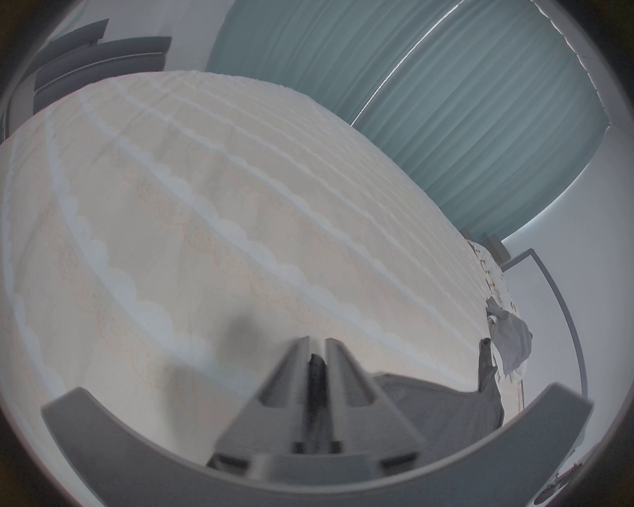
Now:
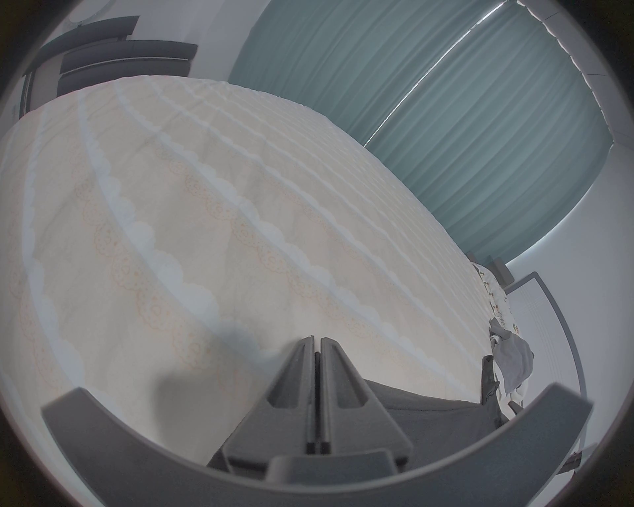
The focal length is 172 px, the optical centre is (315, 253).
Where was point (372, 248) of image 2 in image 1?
[354, 235]
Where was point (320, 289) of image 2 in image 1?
[288, 291]
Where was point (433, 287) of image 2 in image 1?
[425, 271]
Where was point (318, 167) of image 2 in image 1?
[293, 150]
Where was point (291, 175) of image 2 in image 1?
[260, 162]
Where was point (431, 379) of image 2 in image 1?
[421, 374]
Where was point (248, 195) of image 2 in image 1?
[206, 192]
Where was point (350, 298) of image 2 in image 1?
[325, 297]
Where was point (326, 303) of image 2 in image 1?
[294, 306]
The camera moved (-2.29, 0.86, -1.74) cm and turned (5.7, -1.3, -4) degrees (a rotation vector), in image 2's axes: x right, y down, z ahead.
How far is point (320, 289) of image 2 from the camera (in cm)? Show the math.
Match in image 1: (288, 291)
Lens distortion: small
Without the rotation = (288, 291) rotated by (-5.7, 1.3, 4) degrees = (288, 307)
Disparity in x = 288 - 320 = -32 px
Pixels from centre = 288 - 315 = -27 px
Depth = (focal length × move right - pixels from centre × move ahead) / disparity = (172 × (-2.29) - (-27) × (-1.74)) / (-32) = (-393.88 - 46.98) / (-32) = -440.86 / (-32) = 13.8 cm
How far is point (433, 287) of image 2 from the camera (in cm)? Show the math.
Match in image 1: (425, 271)
Lens distortion: too large to triangulate
Depth ≈ 28.1 cm
